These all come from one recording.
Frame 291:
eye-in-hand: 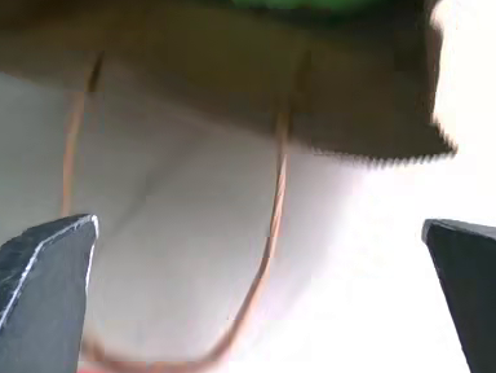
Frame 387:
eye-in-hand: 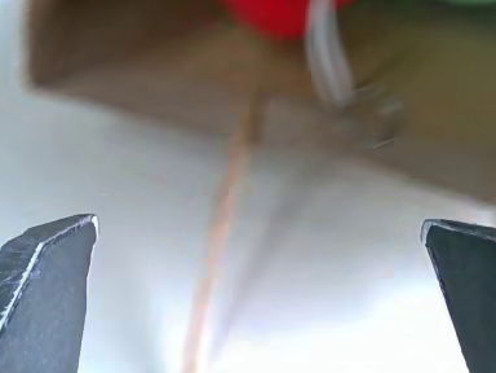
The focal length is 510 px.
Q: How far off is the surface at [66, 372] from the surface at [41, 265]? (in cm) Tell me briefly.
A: Roughly 1.9 centimetres.
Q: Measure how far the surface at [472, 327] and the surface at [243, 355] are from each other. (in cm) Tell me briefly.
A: ~6.5 centimetres
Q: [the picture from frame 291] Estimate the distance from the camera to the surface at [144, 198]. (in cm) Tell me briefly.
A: Somewhere near 17.0 centimetres.
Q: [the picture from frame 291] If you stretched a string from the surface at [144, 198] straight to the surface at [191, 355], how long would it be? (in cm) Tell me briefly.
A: 5.3 centimetres or so.
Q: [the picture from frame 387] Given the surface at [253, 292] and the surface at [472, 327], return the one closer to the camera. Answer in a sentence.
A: It looks like the surface at [472, 327] is nearer.
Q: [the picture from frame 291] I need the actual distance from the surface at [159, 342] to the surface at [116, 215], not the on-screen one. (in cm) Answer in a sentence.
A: It comes to 4.4 centimetres.
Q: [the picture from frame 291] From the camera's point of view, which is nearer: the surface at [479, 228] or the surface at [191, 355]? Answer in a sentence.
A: The surface at [479, 228] is closer.
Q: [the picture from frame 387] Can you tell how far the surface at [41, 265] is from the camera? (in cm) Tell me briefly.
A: 7.3 centimetres, roughly.
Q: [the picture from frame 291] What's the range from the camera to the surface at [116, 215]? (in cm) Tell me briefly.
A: About 16.8 centimetres.
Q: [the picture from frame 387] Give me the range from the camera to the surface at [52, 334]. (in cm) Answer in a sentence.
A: That's 7.4 centimetres.
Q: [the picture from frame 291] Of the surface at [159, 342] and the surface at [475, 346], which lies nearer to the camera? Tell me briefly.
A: The surface at [475, 346], I think.
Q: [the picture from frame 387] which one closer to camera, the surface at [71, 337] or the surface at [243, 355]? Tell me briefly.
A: Should be the surface at [71, 337].
